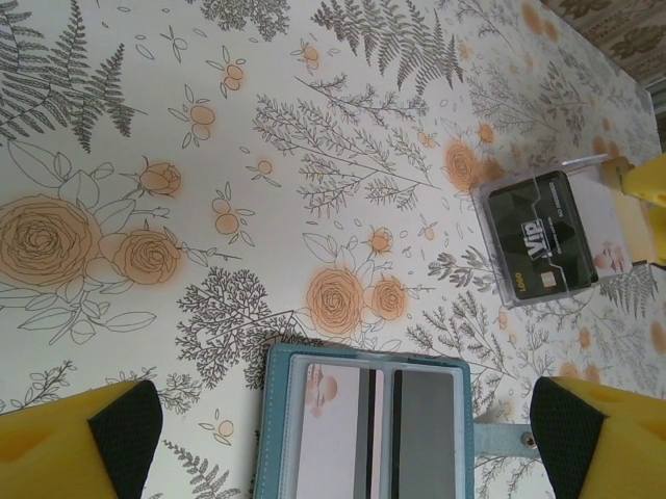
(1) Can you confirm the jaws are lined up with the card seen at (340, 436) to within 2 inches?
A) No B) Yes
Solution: A)
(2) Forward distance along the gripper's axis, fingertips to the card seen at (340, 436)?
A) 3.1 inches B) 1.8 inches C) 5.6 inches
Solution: A)
